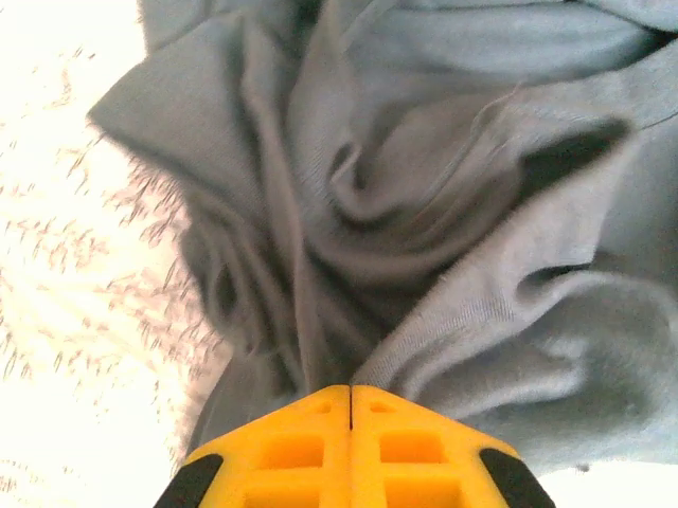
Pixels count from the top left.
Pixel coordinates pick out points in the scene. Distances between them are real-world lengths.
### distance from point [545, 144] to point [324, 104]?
6.7 centimetres

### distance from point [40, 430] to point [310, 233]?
10.6 centimetres

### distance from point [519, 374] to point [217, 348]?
9.7 centimetres

